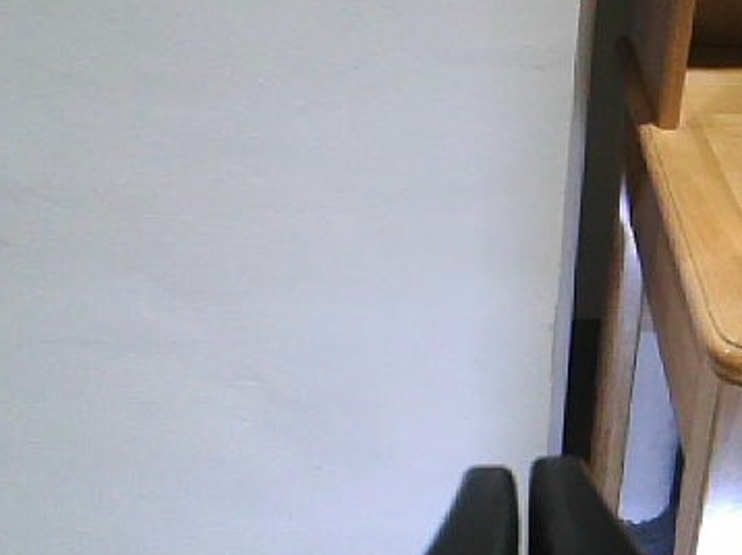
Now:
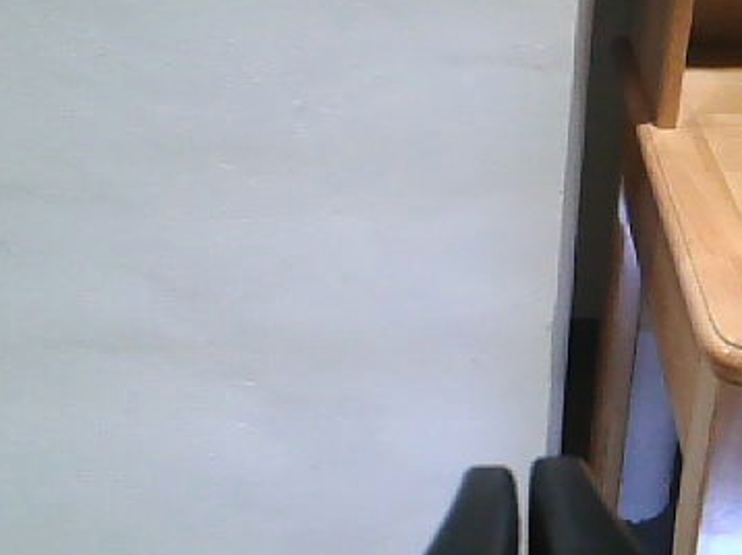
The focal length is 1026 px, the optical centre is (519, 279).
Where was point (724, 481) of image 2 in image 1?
[725, 481]
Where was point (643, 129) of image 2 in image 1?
[644, 129]
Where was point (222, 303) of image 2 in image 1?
[224, 303]
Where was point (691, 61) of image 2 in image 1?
[692, 61]
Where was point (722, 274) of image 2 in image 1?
[723, 274]
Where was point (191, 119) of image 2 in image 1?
[193, 119]
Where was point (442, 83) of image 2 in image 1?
[444, 84]
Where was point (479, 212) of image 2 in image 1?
[481, 212]
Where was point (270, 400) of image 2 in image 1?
[272, 400]
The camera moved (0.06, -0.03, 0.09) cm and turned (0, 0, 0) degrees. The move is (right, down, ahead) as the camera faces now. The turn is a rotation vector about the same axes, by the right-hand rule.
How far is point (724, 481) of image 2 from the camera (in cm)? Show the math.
Match in image 1: (725, 481)
Lens distortion: small
Corrected for the turn = (725, 481) rotated by (0, 0, 0) degrees = (725, 481)
Disparity in x = 725 - 724 = 1 px, too small to triangulate
Depth ≈ 57.5 cm
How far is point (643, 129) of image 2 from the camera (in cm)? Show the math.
Match in image 1: (644, 129)
Lens distortion: small
Corrected for the turn = (644, 129) rotated by (0, 0, 0) degrees = (644, 129)
Disparity in x = 644 - 643 = 1 px, too small to triangulate
Depth ≈ 76.6 cm
